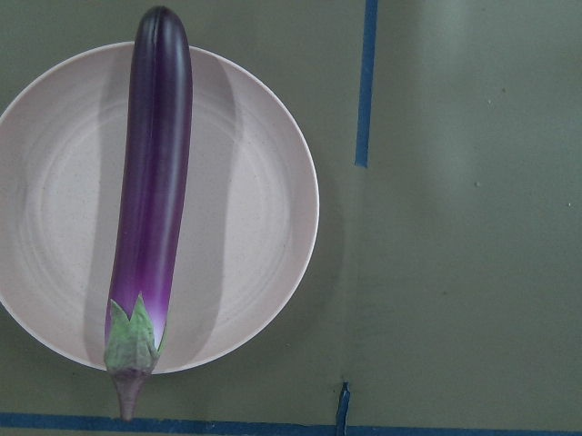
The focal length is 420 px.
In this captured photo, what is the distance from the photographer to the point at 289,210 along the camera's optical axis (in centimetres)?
31.6

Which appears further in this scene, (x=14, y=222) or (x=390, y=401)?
(x=390, y=401)

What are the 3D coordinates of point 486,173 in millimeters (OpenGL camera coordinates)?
(162, 39, -351)

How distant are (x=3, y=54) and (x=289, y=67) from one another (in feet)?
0.692

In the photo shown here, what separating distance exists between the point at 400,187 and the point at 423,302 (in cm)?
9.4

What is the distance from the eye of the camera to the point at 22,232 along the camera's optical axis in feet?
0.946

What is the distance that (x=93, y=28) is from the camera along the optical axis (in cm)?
31.7

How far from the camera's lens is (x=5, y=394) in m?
0.291

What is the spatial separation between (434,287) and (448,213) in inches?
2.43

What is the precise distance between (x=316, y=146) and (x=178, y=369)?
190 mm

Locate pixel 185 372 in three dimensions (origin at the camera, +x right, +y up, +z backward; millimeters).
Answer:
(-77, -111, -307)

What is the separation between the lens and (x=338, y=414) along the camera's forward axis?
32.0cm

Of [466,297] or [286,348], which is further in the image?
[466,297]

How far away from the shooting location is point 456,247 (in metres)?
0.343

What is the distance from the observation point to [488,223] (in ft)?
1.142

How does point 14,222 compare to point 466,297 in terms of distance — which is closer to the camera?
point 14,222

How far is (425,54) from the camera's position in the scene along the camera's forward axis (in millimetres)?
352

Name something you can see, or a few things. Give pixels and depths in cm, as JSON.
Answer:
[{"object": "plated eggplant", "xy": [150, 199], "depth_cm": 26.2}]
